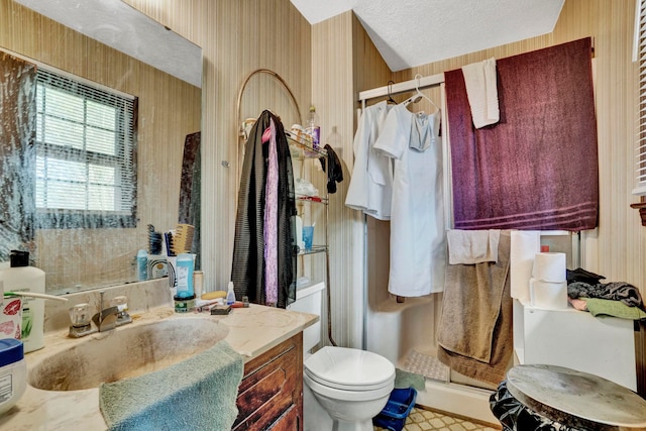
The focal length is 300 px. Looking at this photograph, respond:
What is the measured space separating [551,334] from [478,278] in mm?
532

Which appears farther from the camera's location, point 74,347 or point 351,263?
point 351,263

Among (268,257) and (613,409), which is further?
(268,257)

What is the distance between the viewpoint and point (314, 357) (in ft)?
4.87

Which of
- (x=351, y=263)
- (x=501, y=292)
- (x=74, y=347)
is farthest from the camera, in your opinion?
(x=351, y=263)

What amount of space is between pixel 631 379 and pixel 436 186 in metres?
1.23

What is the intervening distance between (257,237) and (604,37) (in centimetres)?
183

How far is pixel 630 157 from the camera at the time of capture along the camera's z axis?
119cm

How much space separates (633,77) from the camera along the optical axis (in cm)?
112

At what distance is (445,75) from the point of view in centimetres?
185

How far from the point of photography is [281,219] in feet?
4.31

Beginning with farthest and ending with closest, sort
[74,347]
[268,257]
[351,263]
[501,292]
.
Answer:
[351,263] → [501,292] → [268,257] → [74,347]

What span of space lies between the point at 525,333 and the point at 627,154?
850 millimetres

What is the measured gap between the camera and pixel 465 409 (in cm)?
178

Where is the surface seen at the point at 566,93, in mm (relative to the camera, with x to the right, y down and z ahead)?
(1292, -647, 1564)

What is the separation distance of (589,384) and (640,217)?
0.62 meters

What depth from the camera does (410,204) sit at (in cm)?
185

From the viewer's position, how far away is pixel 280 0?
5.99 feet

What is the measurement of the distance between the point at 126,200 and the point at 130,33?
1.92 feet

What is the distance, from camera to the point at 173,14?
3.85 feet

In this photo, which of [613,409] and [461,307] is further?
[461,307]

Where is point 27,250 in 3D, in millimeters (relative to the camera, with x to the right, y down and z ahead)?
(-789, 94, 789)

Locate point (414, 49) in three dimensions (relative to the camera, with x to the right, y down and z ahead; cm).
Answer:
(74, -134, 240)
